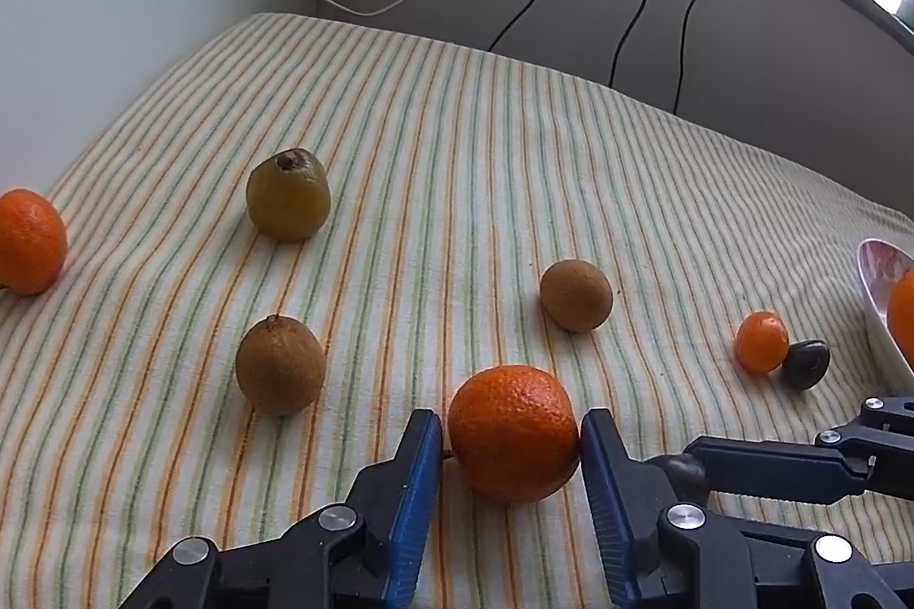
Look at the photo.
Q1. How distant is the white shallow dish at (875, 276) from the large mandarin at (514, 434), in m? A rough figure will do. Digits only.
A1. 0.29

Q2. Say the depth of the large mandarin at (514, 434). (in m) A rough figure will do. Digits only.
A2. 0.11

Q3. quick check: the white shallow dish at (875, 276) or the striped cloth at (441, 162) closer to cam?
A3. striped cloth

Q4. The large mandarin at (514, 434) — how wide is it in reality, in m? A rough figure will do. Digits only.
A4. 0.03

